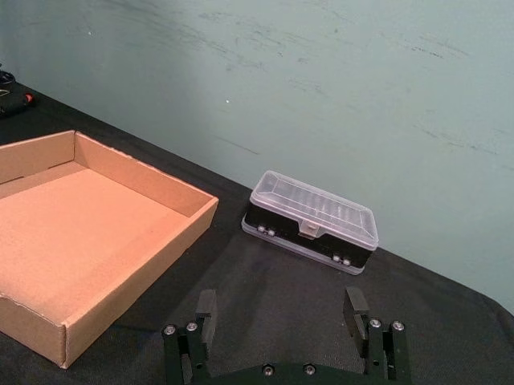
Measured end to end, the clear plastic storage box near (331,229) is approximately 153 mm.
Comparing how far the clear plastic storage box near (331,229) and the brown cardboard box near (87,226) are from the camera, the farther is the clear plastic storage box.
